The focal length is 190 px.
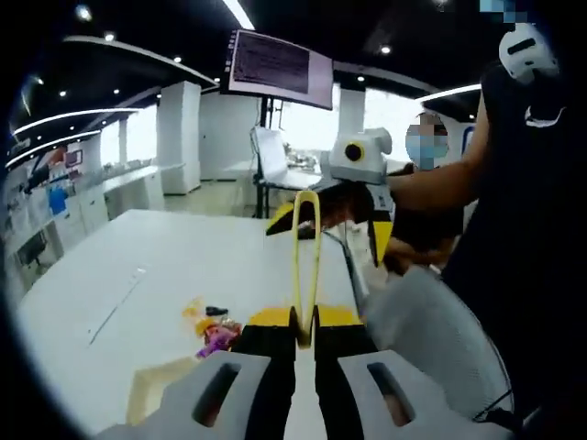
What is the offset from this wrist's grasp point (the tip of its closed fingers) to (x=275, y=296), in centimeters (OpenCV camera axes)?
(-5.8, 12.2, 30.2)

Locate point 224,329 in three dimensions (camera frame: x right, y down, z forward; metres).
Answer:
(-0.141, 0.196, 0.295)

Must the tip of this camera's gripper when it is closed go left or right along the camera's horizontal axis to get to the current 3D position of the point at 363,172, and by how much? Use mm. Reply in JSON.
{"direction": "right", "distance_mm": 85}

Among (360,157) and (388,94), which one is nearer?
(360,157)

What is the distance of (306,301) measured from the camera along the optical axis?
0.418 m

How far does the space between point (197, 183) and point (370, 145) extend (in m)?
4.641

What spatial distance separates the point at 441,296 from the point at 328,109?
100.2 cm

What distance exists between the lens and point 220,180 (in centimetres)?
463.6

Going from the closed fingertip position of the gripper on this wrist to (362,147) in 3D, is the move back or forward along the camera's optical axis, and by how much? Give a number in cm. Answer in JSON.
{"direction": "forward", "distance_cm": 10.1}

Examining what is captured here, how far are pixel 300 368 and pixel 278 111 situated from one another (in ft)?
6.061

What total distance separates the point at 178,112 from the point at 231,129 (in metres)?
1.477

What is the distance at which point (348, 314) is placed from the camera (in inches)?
3.57

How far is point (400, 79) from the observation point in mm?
2777

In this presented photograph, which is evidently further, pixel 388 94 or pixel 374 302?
pixel 388 94

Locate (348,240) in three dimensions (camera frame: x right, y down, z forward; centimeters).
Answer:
(17.9, 7.0, 72.9)

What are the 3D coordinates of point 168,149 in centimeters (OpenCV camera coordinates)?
(-288.0, -157.0, 325.5)

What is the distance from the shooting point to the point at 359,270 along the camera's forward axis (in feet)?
1.860

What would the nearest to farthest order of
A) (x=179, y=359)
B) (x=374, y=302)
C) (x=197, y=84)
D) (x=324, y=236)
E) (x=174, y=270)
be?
(x=179, y=359) → (x=374, y=302) → (x=174, y=270) → (x=324, y=236) → (x=197, y=84)

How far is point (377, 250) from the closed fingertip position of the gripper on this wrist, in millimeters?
101

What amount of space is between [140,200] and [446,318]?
3.307 m

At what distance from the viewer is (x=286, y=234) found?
0.712 m

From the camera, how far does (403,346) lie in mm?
245

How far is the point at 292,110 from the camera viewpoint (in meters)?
3.839

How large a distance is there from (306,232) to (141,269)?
58.0 cm

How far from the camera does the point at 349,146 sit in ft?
0.756

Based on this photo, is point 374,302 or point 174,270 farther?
point 174,270

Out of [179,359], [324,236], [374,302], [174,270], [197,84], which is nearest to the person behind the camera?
[179,359]
